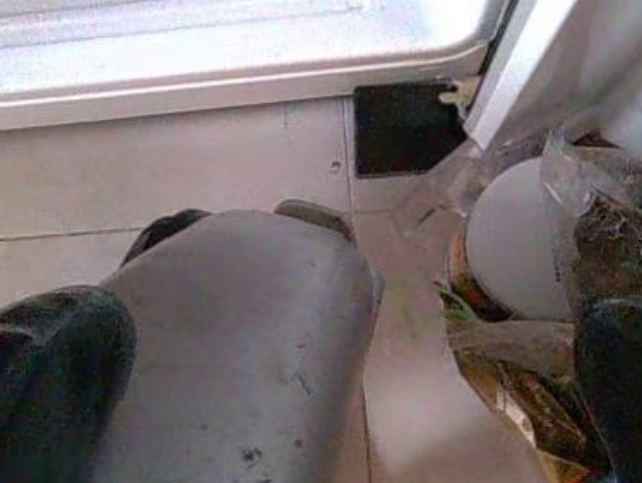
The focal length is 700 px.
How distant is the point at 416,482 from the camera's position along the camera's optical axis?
48.1 cm

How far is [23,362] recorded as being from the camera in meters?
0.073

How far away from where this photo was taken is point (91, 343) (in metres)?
0.088

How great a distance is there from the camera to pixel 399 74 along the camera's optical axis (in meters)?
0.437

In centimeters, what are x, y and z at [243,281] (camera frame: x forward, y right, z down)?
(16.4, -1.8, 0.9)

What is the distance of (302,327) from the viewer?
153 millimetres

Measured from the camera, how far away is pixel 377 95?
1.503ft

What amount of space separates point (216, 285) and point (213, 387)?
0.129ft

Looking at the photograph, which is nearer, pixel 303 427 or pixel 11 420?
pixel 11 420

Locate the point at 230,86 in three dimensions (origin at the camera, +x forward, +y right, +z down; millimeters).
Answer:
(434, -56, -96)

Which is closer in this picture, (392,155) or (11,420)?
(11,420)

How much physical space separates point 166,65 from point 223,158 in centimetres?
9.1

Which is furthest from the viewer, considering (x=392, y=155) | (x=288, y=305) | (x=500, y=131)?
(x=392, y=155)

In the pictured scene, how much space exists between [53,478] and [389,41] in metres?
0.365

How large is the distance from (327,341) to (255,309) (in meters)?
0.018

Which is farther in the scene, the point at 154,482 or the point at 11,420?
the point at 154,482

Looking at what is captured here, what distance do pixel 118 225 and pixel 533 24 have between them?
338 mm

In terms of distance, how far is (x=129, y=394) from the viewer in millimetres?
115

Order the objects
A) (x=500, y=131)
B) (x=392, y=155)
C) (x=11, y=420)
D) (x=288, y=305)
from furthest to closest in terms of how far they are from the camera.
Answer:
1. (x=392, y=155)
2. (x=500, y=131)
3. (x=288, y=305)
4. (x=11, y=420)

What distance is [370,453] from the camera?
0.488m

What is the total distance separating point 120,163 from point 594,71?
0.338 m

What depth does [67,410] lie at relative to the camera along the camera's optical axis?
81mm

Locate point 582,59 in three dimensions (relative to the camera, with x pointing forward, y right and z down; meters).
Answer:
(0.286, 0.108, -0.075)
